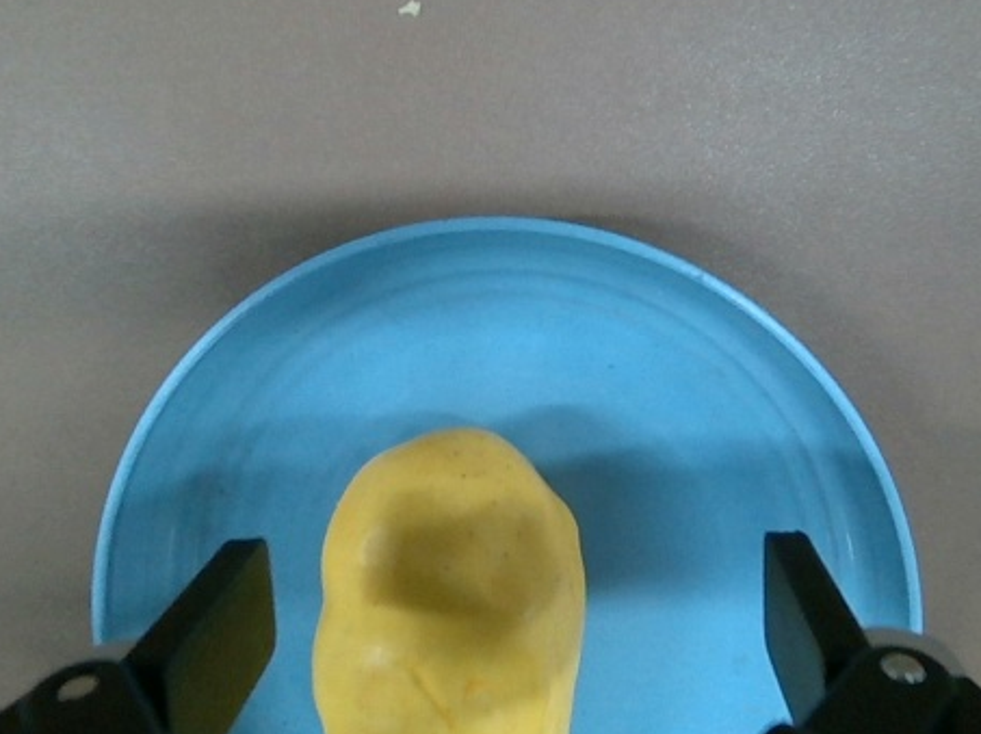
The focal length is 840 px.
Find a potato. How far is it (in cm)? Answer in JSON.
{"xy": [451, 609], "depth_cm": 16.2}
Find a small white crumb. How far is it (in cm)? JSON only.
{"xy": [408, 7], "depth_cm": 21.1}
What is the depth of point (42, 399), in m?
0.22
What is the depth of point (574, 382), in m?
0.21
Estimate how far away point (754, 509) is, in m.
0.21
